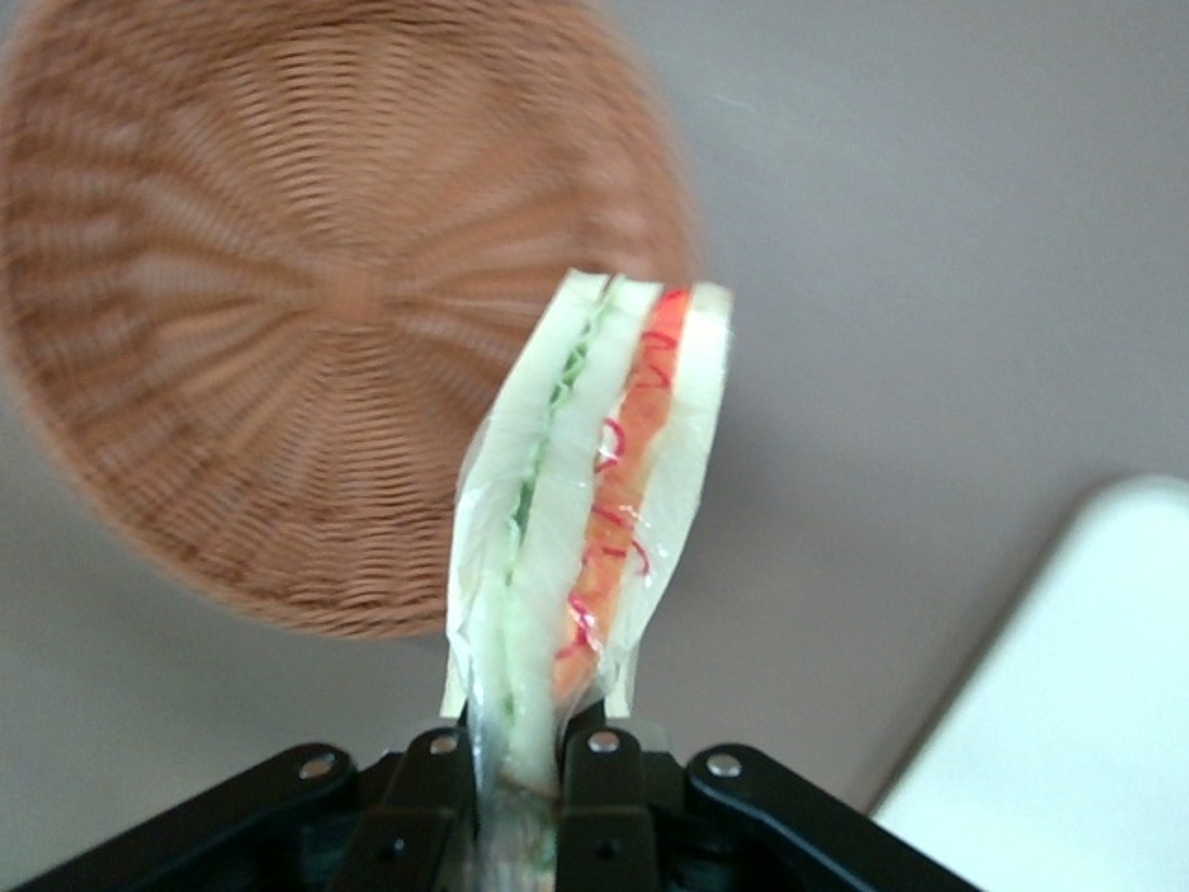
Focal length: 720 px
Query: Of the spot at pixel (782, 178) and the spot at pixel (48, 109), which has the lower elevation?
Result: the spot at pixel (782, 178)
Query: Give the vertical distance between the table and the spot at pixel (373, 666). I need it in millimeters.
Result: about 0 mm
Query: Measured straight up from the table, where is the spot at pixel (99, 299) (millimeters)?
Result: about 20 mm
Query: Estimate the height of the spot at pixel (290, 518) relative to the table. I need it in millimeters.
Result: about 17 mm
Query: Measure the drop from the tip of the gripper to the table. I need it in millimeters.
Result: about 187 mm
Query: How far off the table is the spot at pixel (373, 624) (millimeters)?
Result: about 52 mm
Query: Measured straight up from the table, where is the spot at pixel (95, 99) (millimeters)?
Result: about 31 mm
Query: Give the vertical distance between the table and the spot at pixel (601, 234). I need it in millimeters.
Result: about 22 mm
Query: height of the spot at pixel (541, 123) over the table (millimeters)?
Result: about 18 mm
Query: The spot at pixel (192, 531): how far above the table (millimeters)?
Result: about 37 mm
